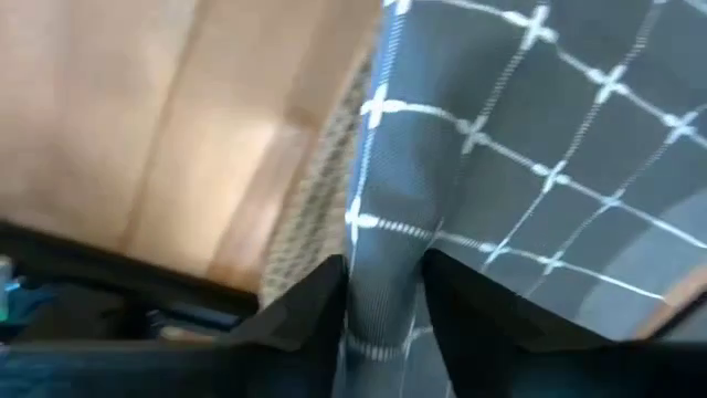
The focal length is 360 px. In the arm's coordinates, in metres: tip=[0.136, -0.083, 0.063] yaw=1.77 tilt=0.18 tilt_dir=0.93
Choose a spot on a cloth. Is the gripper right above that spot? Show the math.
Cloth: at (531, 165)
Where the gripper would land: (389, 264)
Offset right in the picture ≈ 0.076 m
Offset up in the picture ≈ 0.007 m
Picture right, in the arm's axes = (cos(yaw), sin(yaw)) = (cos(1.77), sin(1.77)) = (-0.198, 0.980)
Picture up, in the arm's axes = (-sin(yaw), cos(yaw)) = (-0.980, -0.198)
Move = offset right * picture right + offset up * picture up = 0.076 * (-0.198, 0.980) + 0.007 * (-0.980, -0.198) = (-0.022, 0.073) m
Target = tip + move = (0.136, -0.083) + (-0.022, 0.073) = (0.114, -0.010) m
Length of the move = sqrt((-0.022)^2 + 0.073^2) = 0.076 m
Lined up (within 0.02 m)? 0.076 >= 0.02, so no
